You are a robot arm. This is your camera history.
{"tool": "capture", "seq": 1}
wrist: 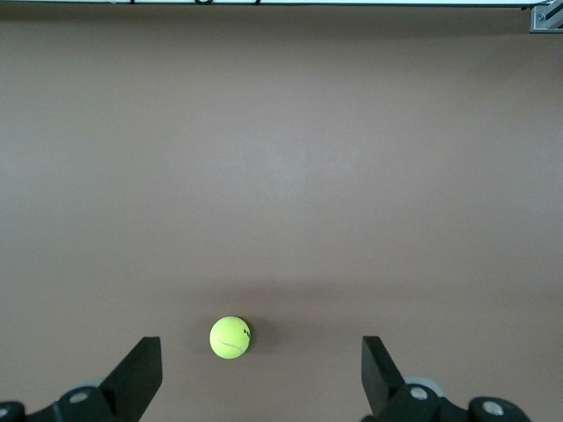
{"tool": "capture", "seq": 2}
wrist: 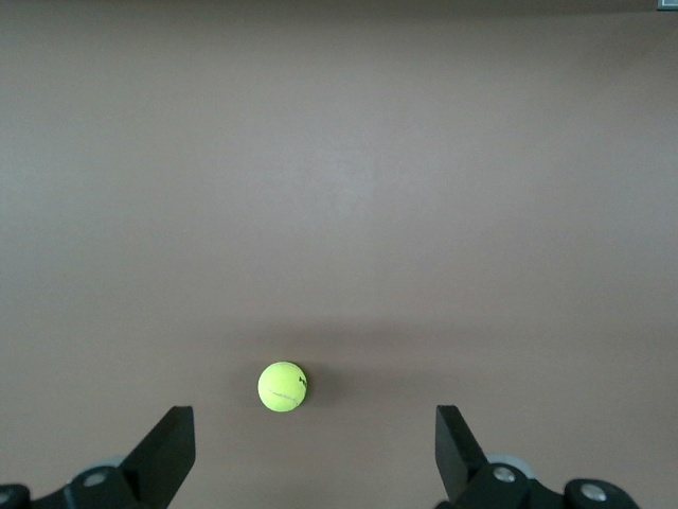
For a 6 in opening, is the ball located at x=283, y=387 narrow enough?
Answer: Yes
